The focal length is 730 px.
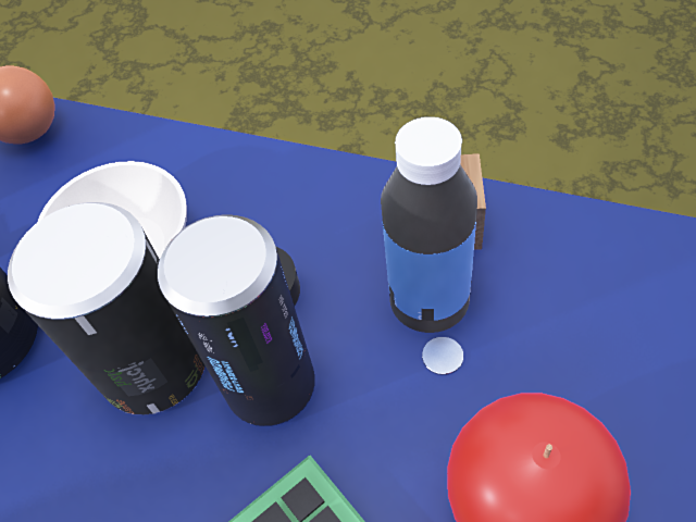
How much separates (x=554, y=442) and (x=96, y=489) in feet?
0.814

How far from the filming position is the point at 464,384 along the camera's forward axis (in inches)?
16.45

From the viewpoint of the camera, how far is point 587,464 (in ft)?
1.027

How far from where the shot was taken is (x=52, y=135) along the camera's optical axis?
56.3 centimetres

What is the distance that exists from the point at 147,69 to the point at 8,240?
1288 mm

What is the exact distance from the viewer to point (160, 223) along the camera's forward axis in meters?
0.498

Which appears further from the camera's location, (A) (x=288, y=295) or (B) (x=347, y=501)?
(B) (x=347, y=501)

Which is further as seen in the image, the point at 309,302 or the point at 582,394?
the point at 309,302

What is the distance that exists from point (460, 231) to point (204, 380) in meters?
0.180

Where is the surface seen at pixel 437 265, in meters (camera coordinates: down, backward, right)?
(0.003, -0.378, 0.046)

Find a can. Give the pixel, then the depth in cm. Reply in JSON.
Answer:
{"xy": [106, 306], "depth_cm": 33.0}

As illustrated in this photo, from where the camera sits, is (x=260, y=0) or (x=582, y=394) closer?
(x=582, y=394)

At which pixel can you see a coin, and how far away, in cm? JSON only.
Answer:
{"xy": [443, 356], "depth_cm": 42.7}

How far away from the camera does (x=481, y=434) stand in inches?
13.08

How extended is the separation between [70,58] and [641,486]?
170.5 cm

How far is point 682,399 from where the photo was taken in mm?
401

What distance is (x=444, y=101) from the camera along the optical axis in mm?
1551

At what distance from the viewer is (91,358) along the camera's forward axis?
1.184 feet

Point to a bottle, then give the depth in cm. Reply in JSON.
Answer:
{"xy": [429, 227], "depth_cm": 35.4}

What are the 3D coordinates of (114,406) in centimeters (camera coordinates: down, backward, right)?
(8.4, -42.3, -13.5)
